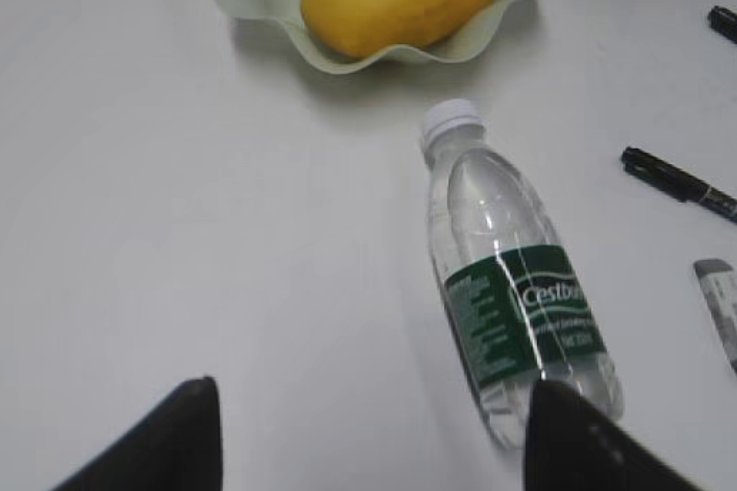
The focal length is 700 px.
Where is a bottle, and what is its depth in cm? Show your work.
Pixel: (519, 310)
Endpoints: (442, 288), (563, 249)
Size in the image = √((563 − 442)² + (288 − 249)²) = 127 px
Physical size ≈ 5.9 cm
Distance = focal length × physical size / size in the image = 700 × 5.9 / 127 = 32.5 cm
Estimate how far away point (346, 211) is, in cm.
38.3
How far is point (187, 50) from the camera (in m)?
0.43
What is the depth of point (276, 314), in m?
0.35
